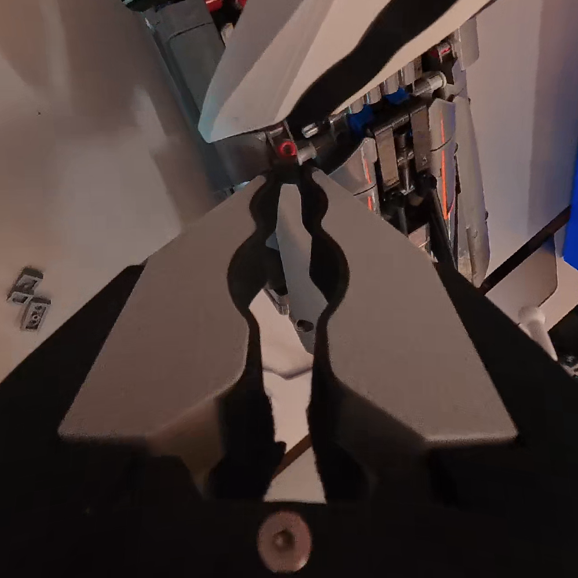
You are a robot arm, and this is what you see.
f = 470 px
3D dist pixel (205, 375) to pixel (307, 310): 140 mm
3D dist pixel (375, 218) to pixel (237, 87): 44 mm
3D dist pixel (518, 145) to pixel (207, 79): 264 mm
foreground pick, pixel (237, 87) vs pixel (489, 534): pixel (489, 534)
